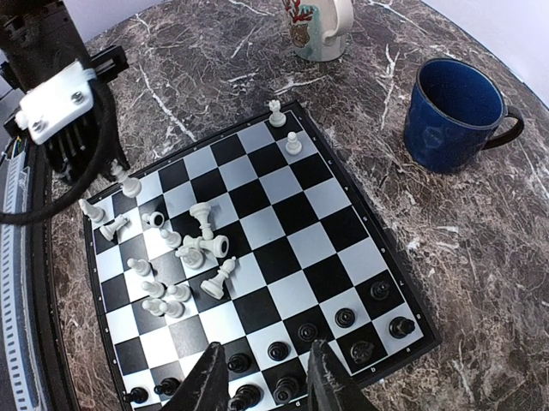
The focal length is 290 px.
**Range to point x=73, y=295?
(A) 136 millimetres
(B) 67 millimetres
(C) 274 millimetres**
C

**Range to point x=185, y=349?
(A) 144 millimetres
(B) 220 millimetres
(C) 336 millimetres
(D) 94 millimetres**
B

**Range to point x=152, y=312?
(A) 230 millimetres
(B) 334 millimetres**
A

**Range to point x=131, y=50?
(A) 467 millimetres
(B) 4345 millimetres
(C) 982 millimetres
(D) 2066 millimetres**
A

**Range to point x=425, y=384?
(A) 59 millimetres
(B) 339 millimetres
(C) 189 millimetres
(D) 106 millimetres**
C

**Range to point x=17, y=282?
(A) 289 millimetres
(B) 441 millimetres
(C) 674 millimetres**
A

